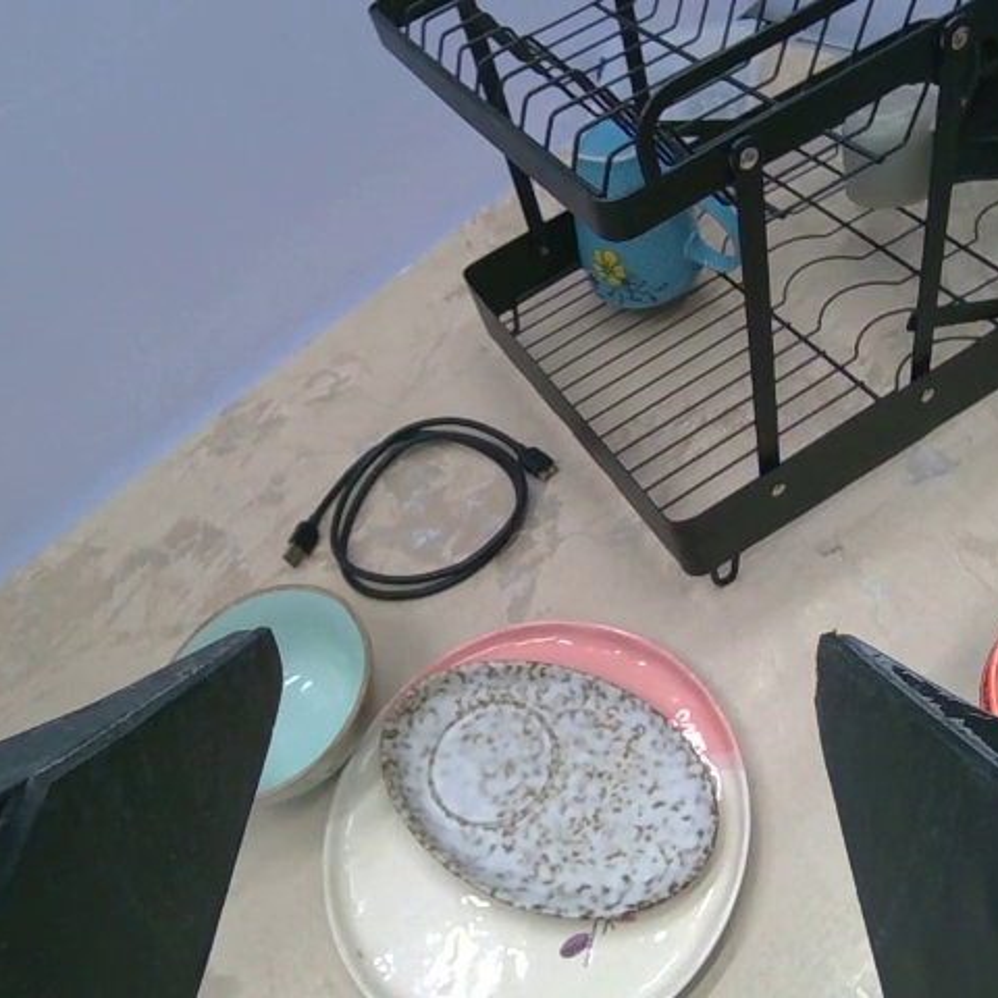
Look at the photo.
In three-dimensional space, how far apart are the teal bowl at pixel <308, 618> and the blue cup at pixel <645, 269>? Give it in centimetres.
30.2 cm
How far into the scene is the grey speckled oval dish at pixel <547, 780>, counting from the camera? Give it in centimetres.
43.4 cm
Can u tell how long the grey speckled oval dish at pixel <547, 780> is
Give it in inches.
6.8 in
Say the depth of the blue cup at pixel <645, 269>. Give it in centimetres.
58.4 cm
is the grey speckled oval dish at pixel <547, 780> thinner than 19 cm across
Yes
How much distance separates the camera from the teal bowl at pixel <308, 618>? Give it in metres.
0.481 m
